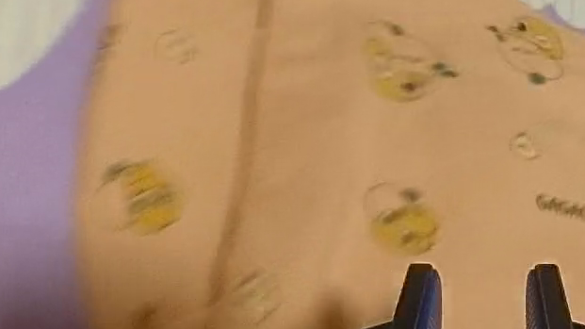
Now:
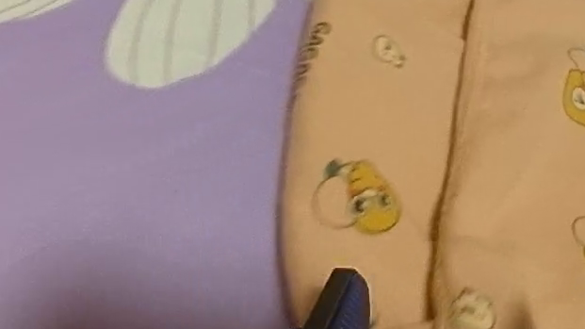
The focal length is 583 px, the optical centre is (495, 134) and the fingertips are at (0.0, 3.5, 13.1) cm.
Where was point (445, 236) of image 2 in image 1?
[234, 221]
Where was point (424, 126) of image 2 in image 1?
[214, 116]
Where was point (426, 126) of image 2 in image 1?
[216, 116]
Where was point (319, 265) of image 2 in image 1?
[104, 263]
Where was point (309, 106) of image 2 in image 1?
[96, 111]
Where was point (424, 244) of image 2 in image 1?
[211, 232]
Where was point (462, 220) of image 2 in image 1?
[249, 203]
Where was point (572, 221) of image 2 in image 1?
[363, 193]
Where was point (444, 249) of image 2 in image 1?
[232, 234]
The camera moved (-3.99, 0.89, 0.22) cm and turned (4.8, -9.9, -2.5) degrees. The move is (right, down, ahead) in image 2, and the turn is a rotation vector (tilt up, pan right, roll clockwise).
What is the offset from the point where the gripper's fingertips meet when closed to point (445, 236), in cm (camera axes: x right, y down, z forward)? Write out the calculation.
Match in image 1: (234, 221)
Lens distortion: too large to triangulate
Depth ≈ 16.5 cm
Right of the camera = (x - centre x) * depth / focal length = (445 - 495) * 16.5 / 583 = -1.4 cm
Down from the camera = (y - centre y) * depth / focal length = (236 - 134) * 16.5 / 583 = 2.9 cm
From the fingertips = (right, down, depth) - fingertips = (-1.4, 2.9, 16.5) - (0.0, 3.5, 13.1) = (-1.4, -0.6, 3.4) cm
Is that point where the fingertips would close? no
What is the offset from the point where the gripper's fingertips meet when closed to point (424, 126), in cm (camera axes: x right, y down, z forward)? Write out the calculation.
Match in image 1: (214, 116)
Lens distortion: too large to triangulate
Depth ≈ 18.9 cm
Right of the camera = (x - centre x) * depth / focal length = (424 - 495) * 18.9 / 583 = -2.3 cm
Down from the camera = (y - centre y) * depth / focal length = (126 - 134) * 18.9 / 583 = -0.3 cm
From the fingertips = (right, down, depth) - fingertips = (-2.3, -0.3, 18.9) - (0.0, 3.5, 13.1) = (-2.3, -3.8, 5.8) cm
Is that point where the fingertips would close? no
